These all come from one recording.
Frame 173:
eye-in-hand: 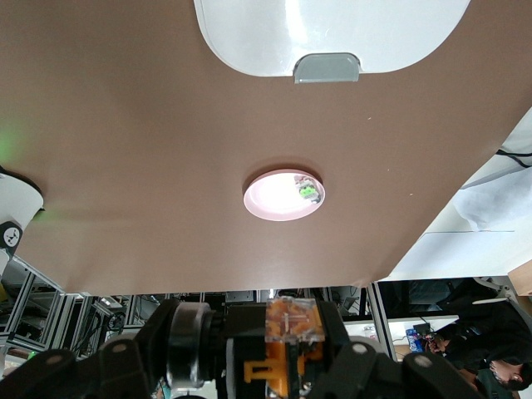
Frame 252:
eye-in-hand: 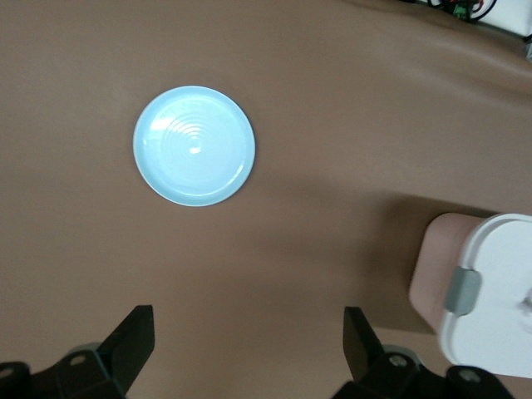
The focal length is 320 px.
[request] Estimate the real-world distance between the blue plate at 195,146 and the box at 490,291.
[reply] Best guess: 48.2 cm.
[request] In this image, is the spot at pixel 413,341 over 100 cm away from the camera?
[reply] no
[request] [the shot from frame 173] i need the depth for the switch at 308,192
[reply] I'd estimate 70.1 cm.
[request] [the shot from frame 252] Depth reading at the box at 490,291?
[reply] It's about 44.4 cm away.
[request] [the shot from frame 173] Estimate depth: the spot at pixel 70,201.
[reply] 72.1 cm from the camera.
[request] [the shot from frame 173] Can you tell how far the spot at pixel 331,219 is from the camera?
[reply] 85.8 cm.
